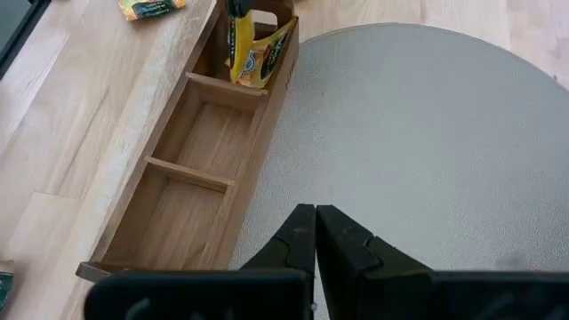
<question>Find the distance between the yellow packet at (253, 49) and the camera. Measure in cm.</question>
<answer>22.1 cm</answer>
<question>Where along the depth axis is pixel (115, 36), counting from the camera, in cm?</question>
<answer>30.7 cm</answer>
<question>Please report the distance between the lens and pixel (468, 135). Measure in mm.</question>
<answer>257 mm</answer>
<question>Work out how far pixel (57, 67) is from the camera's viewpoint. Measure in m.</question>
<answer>0.295 m</answer>
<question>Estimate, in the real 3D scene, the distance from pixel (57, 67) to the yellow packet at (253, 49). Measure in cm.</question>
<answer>22.5 cm</answer>
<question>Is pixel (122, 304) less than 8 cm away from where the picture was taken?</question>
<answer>yes</answer>
